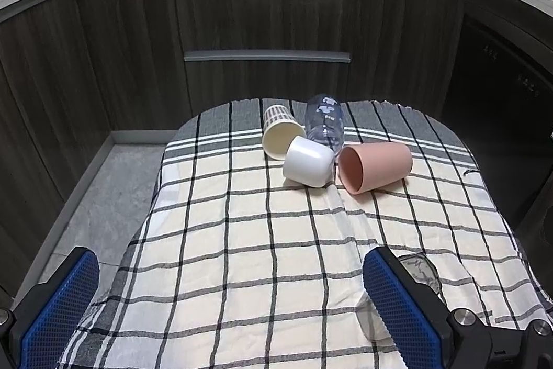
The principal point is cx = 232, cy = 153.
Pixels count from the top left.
Q: With axes x right, y down, z forward, give the vector in millimeters that goes from the camera to the white plastic cup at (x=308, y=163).
A: (113, 8, 459)
